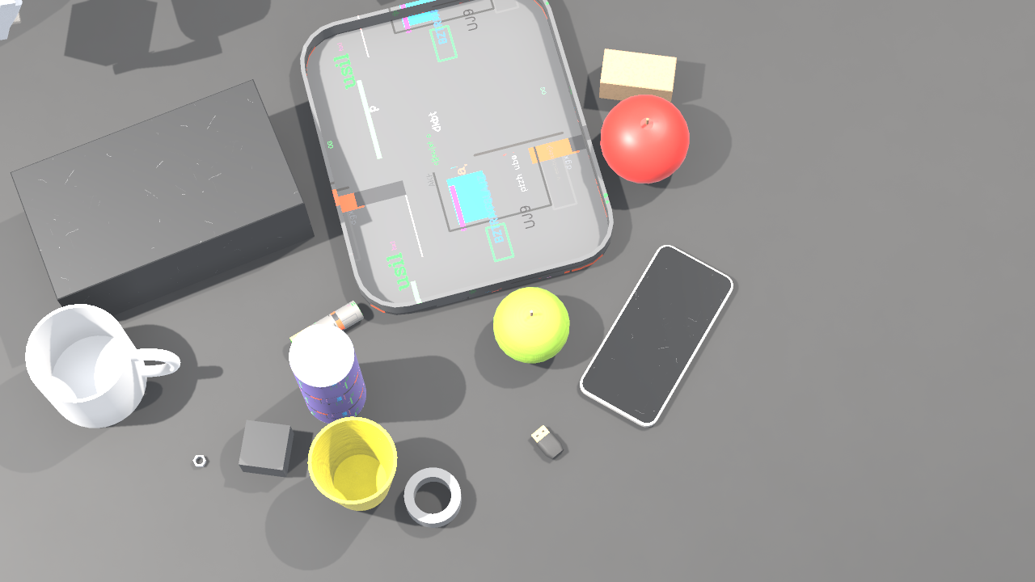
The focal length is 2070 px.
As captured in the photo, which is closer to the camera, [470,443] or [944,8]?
[470,443]

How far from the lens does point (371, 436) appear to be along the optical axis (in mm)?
1734

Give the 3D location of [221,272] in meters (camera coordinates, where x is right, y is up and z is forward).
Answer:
(-0.261, 0.017, 1.832)

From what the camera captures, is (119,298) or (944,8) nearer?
(119,298)

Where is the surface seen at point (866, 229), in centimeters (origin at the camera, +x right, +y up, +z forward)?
(31.0, 5.4, 184.3)

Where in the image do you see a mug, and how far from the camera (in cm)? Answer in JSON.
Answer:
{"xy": [90, 364], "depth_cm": 180.7}

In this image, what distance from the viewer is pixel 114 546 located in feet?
5.783

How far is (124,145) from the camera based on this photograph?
69.99 inches

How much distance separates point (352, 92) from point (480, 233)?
17.9 cm

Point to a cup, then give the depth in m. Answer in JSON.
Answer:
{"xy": [353, 462], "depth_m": 1.779}

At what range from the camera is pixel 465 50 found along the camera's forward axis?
1895mm

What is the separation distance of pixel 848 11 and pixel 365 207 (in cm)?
48.0

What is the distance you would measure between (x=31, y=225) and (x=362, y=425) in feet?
1.086

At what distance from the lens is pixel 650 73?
6.070 feet

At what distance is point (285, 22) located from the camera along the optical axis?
1.908 metres

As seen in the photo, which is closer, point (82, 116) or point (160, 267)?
point (160, 267)

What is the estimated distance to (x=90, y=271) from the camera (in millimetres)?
1744

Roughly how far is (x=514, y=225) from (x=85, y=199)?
1.229 ft

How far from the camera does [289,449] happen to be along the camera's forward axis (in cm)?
177.8
